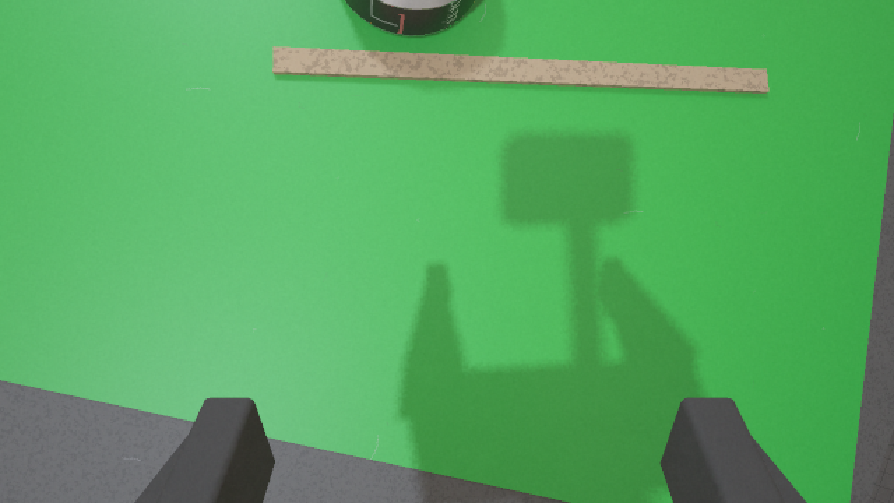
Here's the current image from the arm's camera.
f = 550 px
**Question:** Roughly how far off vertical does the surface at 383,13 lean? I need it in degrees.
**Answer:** 0

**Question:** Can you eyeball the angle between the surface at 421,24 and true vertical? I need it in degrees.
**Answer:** 0

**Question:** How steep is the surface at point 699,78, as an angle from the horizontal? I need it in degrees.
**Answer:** 0

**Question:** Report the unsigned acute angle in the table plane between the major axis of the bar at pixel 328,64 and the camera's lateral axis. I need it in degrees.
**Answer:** 2

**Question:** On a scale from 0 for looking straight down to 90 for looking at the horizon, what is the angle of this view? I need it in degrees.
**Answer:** 11

